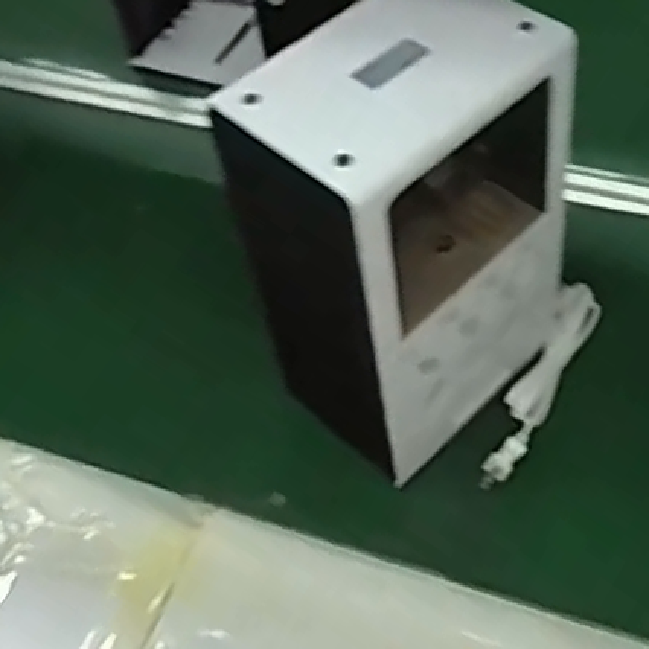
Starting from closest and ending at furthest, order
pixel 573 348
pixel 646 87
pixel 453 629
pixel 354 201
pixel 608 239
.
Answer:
pixel 354 201
pixel 453 629
pixel 573 348
pixel 608 239
pixel 646 87

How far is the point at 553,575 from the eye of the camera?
0.923m

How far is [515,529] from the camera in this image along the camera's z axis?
941 millimetres

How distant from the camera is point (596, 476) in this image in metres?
0.928

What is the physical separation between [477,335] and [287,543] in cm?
21.1

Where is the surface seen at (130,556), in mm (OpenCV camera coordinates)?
(-146, 174, 784)

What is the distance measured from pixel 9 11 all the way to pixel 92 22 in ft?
0.385

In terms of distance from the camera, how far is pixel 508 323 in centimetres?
77.1

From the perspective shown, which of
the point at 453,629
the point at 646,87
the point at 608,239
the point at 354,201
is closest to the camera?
the point at 354,201

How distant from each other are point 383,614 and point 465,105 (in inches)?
14.58

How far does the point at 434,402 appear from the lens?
0.750m

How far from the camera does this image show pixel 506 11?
615mm

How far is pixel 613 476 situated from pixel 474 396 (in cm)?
20.9

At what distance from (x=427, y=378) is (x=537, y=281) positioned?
132mm

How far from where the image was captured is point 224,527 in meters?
0.774

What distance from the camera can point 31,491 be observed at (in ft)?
2.736

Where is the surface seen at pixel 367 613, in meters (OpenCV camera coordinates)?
(0.033, 0.203, 0.719)

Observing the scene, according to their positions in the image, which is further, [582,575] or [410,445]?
[582,575]

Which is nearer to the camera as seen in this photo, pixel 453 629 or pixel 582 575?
pixel 453 629

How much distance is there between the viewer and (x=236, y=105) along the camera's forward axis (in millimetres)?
594

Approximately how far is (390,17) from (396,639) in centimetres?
43.4

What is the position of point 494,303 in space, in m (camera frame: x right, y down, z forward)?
(0.131, -0.016, 0.731)

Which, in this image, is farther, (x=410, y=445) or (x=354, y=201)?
(x=410, y=445)
